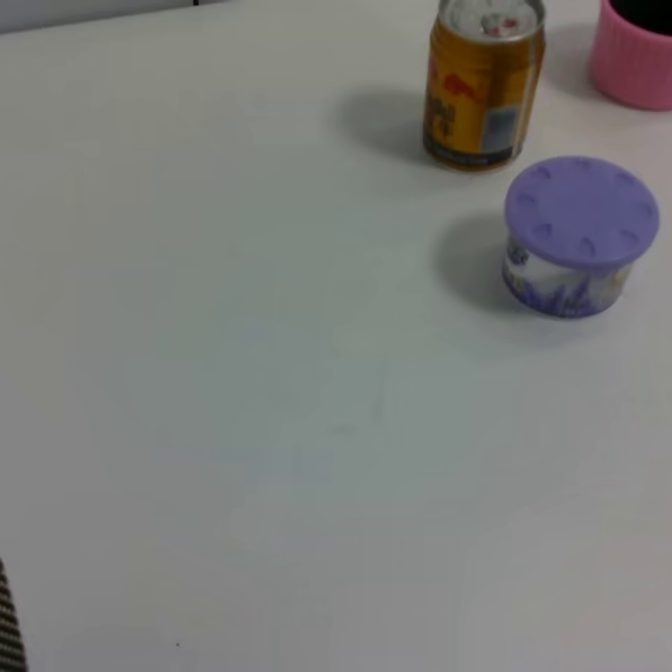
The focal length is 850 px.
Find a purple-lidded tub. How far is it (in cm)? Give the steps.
Pixel: (581, 234)
Edges: (579, 317), (583, 158)
Apparent size = sqrt((583 - 579)^2 + (317 - 158)^2) = 159 px
Actual size: about 8.6 cm
Depth = focal length * actual size / apparent size = 850 * 8.6 / 159 = 46.0 cm
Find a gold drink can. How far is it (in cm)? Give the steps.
Pixel: (485, 83)
Edges: (427, 78), (536, 87)
Apparent size = sqrt((536 - 427)^2 + (87 - 78)^2) = 109 px
Actual size: about 6.4 cm
Depth = focal length * actual size / apparent size = 850 * 6.4 / 109 = 49.9 cm
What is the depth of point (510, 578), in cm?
37.3
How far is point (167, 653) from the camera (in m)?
0.353
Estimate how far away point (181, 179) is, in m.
0.538
